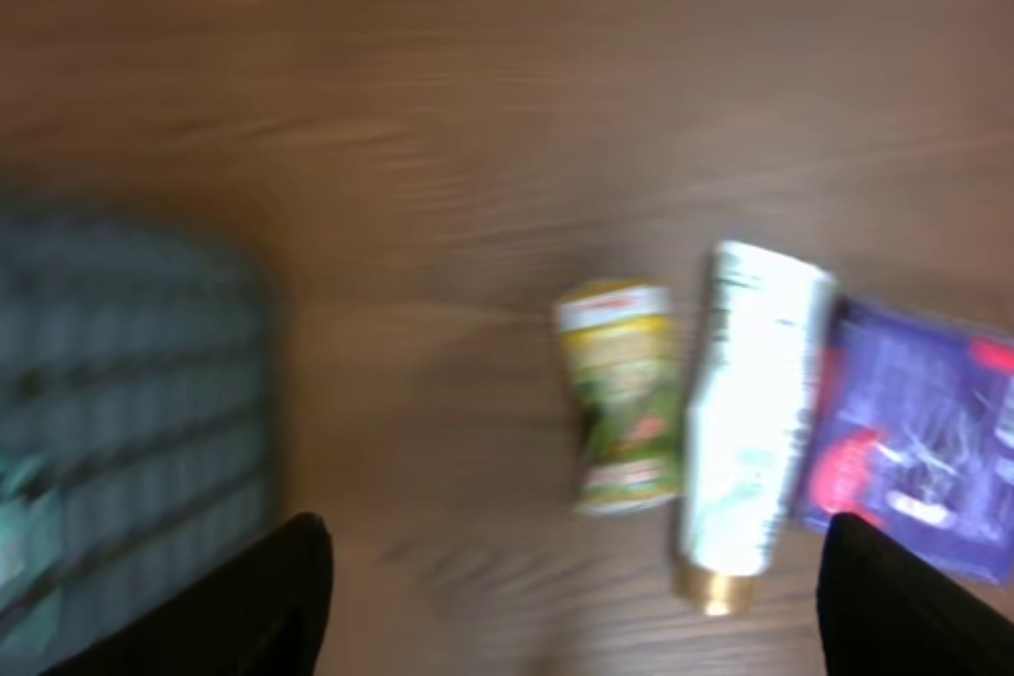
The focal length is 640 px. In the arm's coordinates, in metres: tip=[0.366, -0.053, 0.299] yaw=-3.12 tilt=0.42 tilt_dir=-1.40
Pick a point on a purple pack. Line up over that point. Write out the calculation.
Purple pack: pixel (944, 397)
Going straight down, the gripper lands at: (594, 363)
Gap right in the picture ≈ 0.187 m
Gap up in the picture ≈ -0.014 m
Picture right, in the arm's axes = (cos(yaw), sin(yaw)) = (cos(-3.12), sin(-3.12)) = (-1.000, -0.022)
Picture up, in the arm's axes = (-sin(yaw), cos(yaw)) = (0.022, -1.000)
Move = gap right × picture right + gap up × picture up = 0.187 × (-1.000, -0.022) + (-0.014) × (0.022, -1.000) = (-0.187, 0.010) m
New position = tip + move = (0.366, -0.053) + (-0.187, 0.010) = (0.179, -0.043) m
Distance to move = √((-0.187)² + 0.010²) = 0.187 m
Already lined up (within 0.02 m)? 0.187 ≥ 0.02, so no
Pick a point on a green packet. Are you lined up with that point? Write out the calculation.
Green packet: pixel (615, 328)
Going straight down, the gripper lands at: (594, 363)
Gap right in the picture ≈ 0.011 m
Gap up in the picture ≈ 0.021 m
Picture right, in the arm's axes = (cos(yaw), sin(yaw)) = (cos(-3.12), sin(-3.12)) = (-1.000, -0.022)
Picture up, in the arm's axes = (-sin(yaw), cos(yaw)) = (0.022, -1.000)
Move = gap right × picture right + gap up × picture up = 0.011 × (-1.000, -0.022) + 0.021 × (0.022, -1.000) = (-0.011, -0.021) m
New position = tip + move = (0.366, -0.053) + (-0.011, -0.021) = (0.355, -0.074) m
Distance to move = √((-0.011)² + (-0.021)²) = 0.024 m
Lined up (within 0.02 m)? 0.024 ≥ 0.02, so no
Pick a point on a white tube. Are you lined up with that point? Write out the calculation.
White tube: pixel (751, 406)
Going straight down, the gripper lands at: (594, 363)
Gap right in the picture ≈ 0.091 m
Gap up in the picture ≈ -0.024 m
Picture right, in the arm's axes = (cos(yaw), sin(yaw)) = (cos(-3.12), sin(-3.12)) = (-1.000, -0.022)
Picture up, in the arm's axes = (-sin(yaw), cos(yaw)) = (0.022, -1.000)
Move = gap right × picture right + gap up × picture up = 0.091 × (-1.000, -0.022) + (-0.024) × (0.022, -1.000) = (-0.092, 0.022) m
New position = tip + move = (0.366, -0.053) + (-0.092, 0.022) = (0.274, -0.031) m
Distance to move = √((-0.092)² + 0.022²) = 0.095 m
Lined up (within 0.02 m)? 0.095 ≥ 0.02, so no
